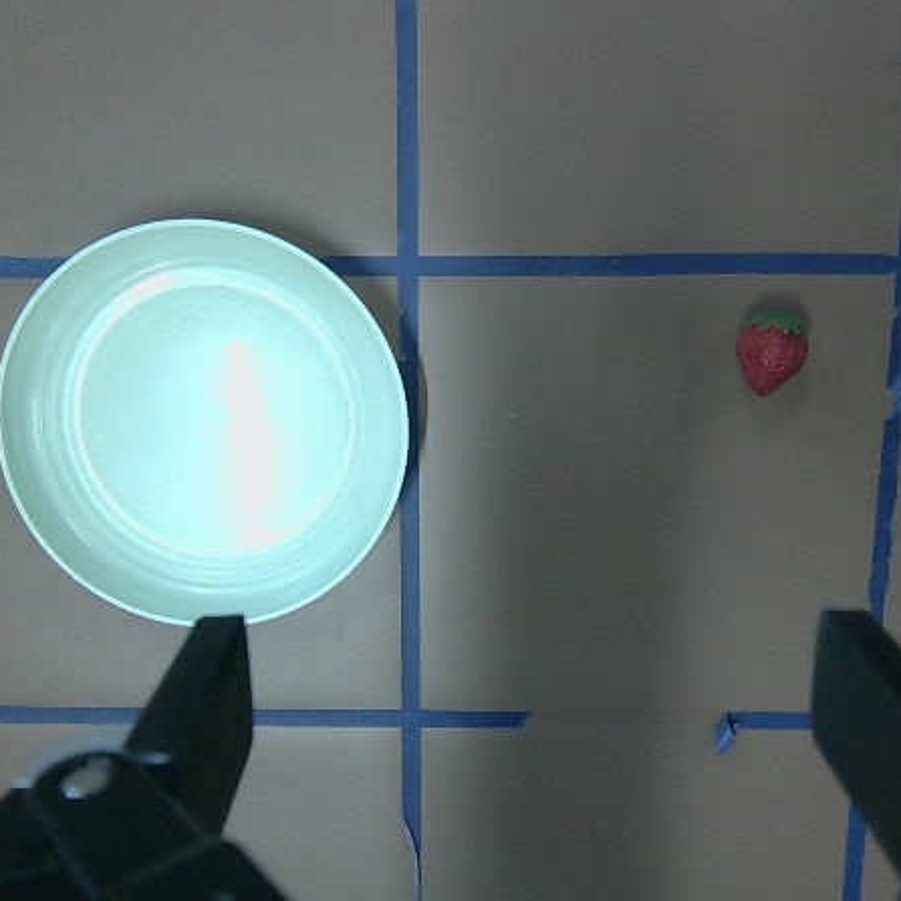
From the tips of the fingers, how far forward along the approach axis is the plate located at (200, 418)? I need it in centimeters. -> 30.5 cm
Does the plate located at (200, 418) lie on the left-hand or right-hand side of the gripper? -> left
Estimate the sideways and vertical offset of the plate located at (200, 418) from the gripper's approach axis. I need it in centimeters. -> 14.8 cm left, 2.7 cm down
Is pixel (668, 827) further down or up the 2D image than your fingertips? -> down
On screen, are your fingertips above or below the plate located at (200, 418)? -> below
